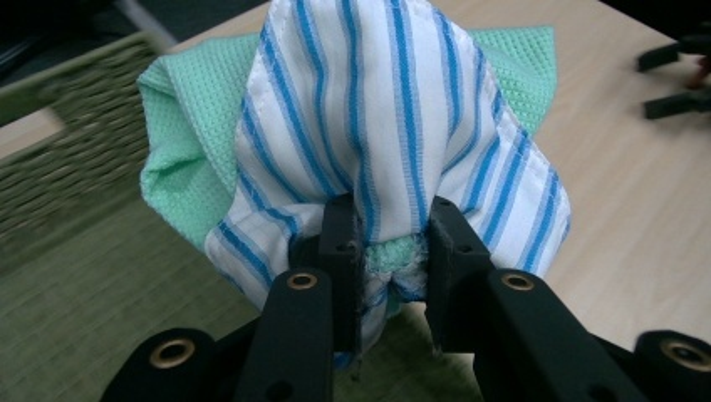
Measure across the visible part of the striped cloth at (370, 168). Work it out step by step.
Real size ~ 10.4 cm
Edges: (237, 134), (567, 220)
Size in the image = sqrt((567 - 237)**2 + (220 - 134)**2) = 341 px
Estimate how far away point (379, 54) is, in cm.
8.4
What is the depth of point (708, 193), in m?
0.36
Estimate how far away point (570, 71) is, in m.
0.44
